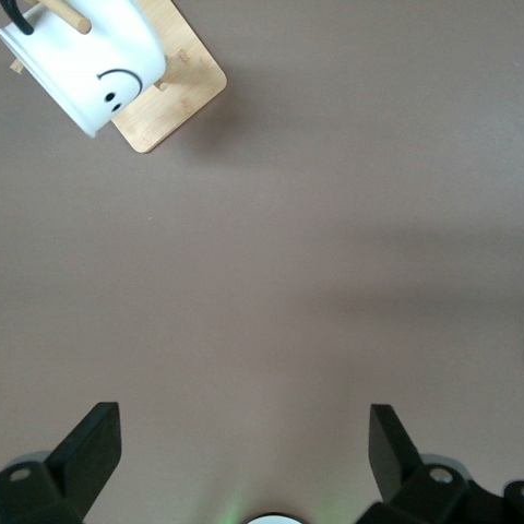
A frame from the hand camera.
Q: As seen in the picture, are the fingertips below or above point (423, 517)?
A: In the picture, the fingertips are above point (423, 517).
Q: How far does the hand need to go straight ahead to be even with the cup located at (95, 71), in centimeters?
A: 15.4 cm in the pointing direction.
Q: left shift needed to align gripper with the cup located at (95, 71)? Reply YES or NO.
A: YES
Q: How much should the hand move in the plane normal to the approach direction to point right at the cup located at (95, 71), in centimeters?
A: It's 11.6 cm to the left and 18.9 cm up.
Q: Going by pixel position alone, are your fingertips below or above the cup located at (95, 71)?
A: The fingertips appear below the cup located at (95, 71) in the shot.
